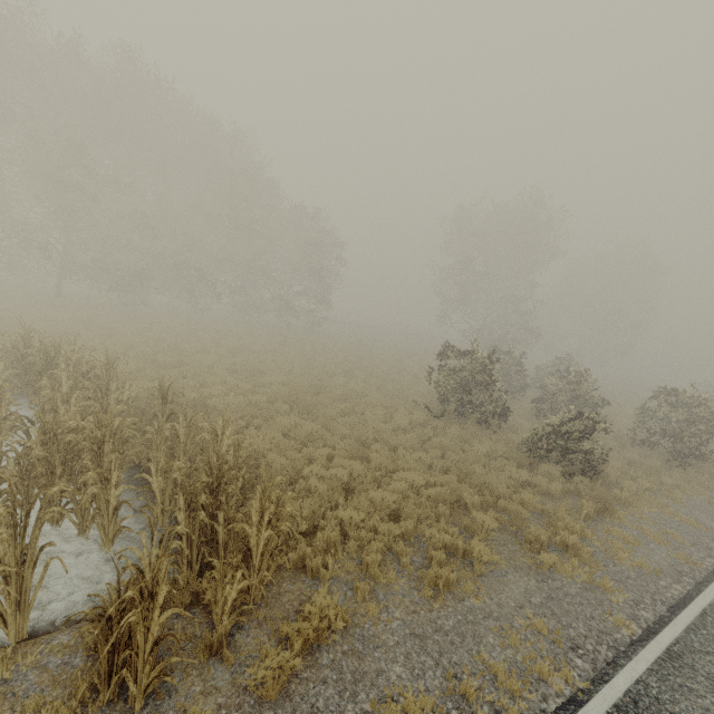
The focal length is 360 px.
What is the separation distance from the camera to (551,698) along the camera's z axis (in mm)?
4664

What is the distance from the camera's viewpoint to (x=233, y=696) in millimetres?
4027

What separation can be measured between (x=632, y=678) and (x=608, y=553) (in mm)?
3492

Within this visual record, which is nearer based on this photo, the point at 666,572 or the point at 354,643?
the point at 354,643

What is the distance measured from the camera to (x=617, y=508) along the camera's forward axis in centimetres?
1072

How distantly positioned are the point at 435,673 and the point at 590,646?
2.79m

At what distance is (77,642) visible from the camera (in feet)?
14.2

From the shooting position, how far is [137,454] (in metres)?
8.62

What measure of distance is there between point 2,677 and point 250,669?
2637 mm

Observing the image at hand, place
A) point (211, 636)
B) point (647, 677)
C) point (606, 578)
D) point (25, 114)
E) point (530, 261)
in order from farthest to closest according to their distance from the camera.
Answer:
point (530, 261) → point (25, 114) → point (606, 578) → point (647, 677) → point (211, 636)

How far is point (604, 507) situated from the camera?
10305 mm

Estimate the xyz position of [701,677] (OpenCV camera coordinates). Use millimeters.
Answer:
(5042, 4699, 5230)

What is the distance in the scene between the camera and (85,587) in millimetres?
5367

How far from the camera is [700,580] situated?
25.8 feet

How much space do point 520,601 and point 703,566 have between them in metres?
5.83

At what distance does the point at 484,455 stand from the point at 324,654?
375 inches

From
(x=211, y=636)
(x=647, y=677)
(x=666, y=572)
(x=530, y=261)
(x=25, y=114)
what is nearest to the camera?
(x=211, y=636)

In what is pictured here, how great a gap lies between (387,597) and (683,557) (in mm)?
7839

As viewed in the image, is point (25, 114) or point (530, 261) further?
point (530, 261)

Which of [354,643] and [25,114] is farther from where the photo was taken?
[25,114]

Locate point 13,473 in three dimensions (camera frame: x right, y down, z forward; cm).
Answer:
(-599, 204, 623)

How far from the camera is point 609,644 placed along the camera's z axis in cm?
571
